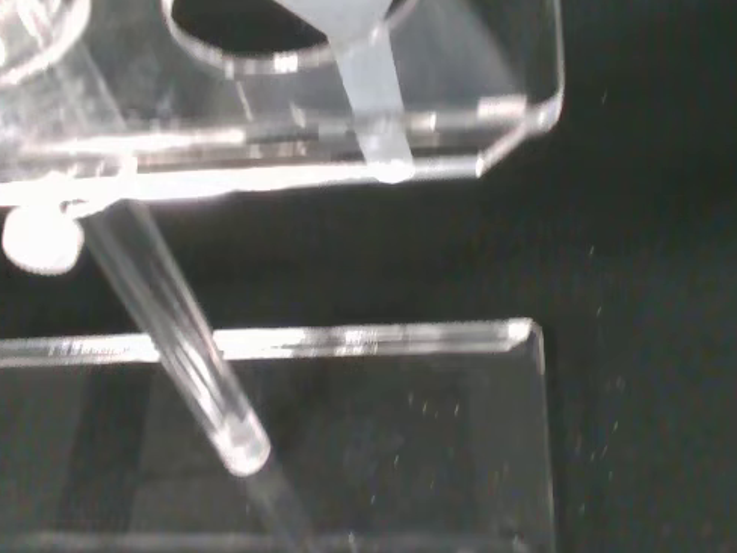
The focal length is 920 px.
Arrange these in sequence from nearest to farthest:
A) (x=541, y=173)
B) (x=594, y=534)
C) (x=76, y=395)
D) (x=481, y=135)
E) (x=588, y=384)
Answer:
(x=481, y=135)
(x=594, y=534)
(x=588, y=384)
(x=76, y=395)
(x=541, y=173)

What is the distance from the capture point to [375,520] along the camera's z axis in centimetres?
29.2

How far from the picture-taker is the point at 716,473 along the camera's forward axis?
289mm

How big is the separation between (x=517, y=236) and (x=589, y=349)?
2.21 inches

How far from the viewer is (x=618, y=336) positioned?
322 mm

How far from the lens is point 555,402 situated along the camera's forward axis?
0.310m

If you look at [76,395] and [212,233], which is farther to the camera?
[212,233]

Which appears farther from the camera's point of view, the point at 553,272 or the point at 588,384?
the point at 553,272

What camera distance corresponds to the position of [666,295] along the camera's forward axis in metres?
0.329

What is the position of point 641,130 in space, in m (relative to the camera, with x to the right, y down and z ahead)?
(0.110, -0.059, 0.376)

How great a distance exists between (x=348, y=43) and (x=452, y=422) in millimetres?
190

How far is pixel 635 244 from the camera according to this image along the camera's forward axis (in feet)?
1.128

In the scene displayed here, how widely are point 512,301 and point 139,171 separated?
0.701ft

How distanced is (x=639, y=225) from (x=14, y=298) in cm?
24.7

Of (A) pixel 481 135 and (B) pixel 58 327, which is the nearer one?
(A) pixel 481 135

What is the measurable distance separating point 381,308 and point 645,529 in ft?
0.391

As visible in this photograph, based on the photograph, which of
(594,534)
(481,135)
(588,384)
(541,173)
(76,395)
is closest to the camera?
(481,135)

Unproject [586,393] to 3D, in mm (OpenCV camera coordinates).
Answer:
(73, 39, 311)

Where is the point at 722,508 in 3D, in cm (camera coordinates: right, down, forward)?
(10.6, 7.0, 28.2)

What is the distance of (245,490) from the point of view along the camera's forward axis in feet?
0.998

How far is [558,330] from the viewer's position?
327 mm

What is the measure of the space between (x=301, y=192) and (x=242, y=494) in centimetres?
13.5

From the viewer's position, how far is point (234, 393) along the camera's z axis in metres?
0.278
